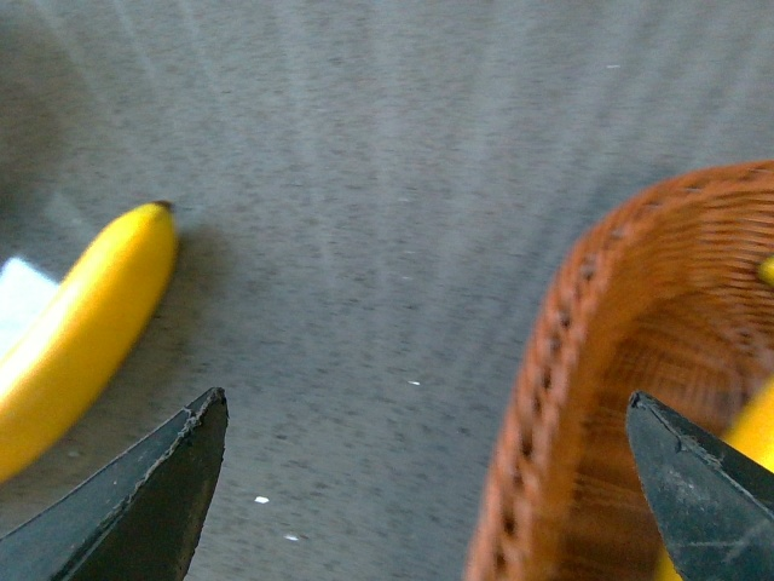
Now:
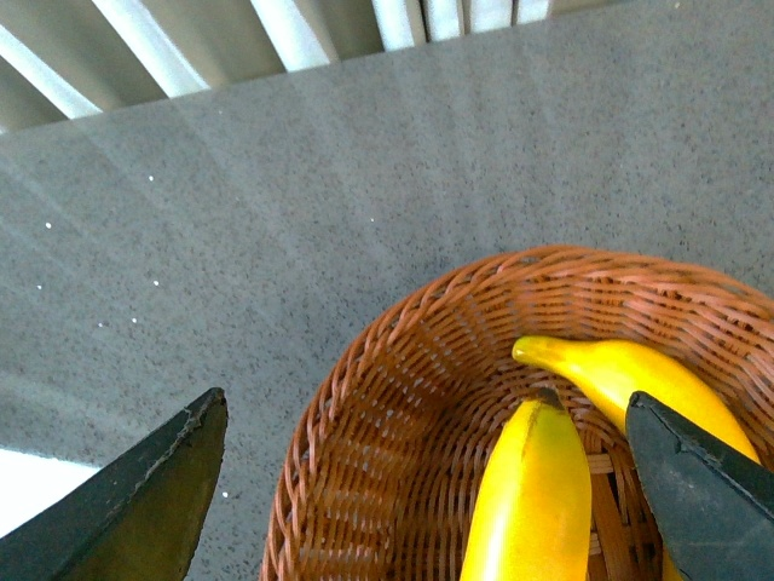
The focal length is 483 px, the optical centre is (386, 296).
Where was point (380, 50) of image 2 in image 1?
out of view
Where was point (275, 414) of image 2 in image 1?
[466, 244]
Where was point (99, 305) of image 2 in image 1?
[271, 70]
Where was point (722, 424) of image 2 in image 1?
out of view
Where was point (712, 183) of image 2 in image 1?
out of view
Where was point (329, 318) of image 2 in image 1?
[539, 176]
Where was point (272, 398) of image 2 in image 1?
[465, 229]
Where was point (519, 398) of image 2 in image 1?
[743, 313]
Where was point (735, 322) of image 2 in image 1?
out of view
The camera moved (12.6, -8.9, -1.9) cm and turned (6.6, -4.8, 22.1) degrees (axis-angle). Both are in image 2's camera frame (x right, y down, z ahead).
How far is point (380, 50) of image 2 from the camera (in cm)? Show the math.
Same point in image 1: out of view, so can't triangulate
Depth by eye ≈ 46.0 cm
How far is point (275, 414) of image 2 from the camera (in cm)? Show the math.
Same point in image 1: (466, 244)
Lens distortion: small
With the camera's turn undone = (466, 244) rotated by (-6.6, 4.8, -22.1) degrees = (491, 264)
Shift in x = 491 - 275 = 216 px
Pixels from centre = 491 - 386 = 105 px
Depth = (focal length * move right - pixels from centre * move ahead) / shift = (483 * 12.6 - 105 * (-1.9)) / 216 = (6085.8 - (-199.5)) / 216 = 6285.3 / 216 = 29.1 cm
